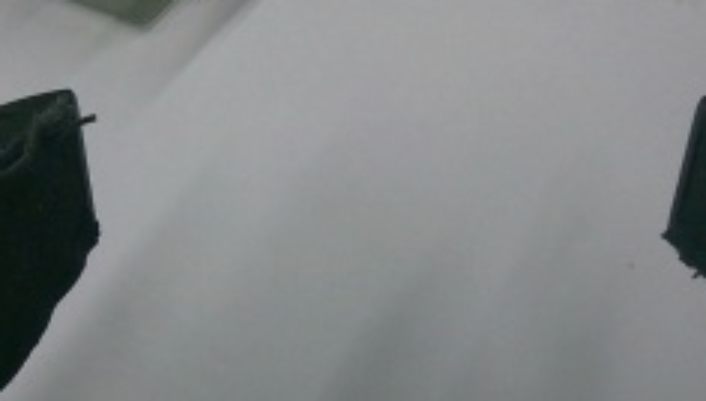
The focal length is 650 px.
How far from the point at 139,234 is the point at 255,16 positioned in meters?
0.08

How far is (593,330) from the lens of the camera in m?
0.14

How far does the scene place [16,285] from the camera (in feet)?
0.24

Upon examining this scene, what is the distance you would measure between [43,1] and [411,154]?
0.475 feet

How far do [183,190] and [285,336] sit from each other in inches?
1.97

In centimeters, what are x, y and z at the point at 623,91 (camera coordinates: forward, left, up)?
(17.3, -7.2, 2.9)

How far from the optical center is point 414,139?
0.562ft

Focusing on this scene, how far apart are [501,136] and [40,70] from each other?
14.4cm

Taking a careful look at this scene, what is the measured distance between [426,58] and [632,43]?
58mm

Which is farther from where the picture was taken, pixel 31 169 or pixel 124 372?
pixel 124 372

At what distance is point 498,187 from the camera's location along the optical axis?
0.16 meters

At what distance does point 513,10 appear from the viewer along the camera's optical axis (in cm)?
19.4

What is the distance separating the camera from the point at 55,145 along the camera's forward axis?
0.08 metres

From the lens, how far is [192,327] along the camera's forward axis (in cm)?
14.9

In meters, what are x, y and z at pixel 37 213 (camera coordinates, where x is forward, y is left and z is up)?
(0.077, 0.038, -0.002)

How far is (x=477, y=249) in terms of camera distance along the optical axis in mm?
153

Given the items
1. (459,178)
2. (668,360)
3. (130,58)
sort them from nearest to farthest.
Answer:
(668,360)
(459,178)
(130,58)

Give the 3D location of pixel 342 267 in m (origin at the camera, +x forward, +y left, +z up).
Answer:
(0.153, 0.003, -0.015)

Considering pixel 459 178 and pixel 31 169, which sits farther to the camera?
pixel 459 178

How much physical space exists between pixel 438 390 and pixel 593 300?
0.129ft

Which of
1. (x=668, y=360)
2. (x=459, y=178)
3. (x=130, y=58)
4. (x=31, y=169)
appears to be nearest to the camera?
(x=31, y=169)

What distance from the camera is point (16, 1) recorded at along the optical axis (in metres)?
0.22

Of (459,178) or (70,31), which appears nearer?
(459,178)
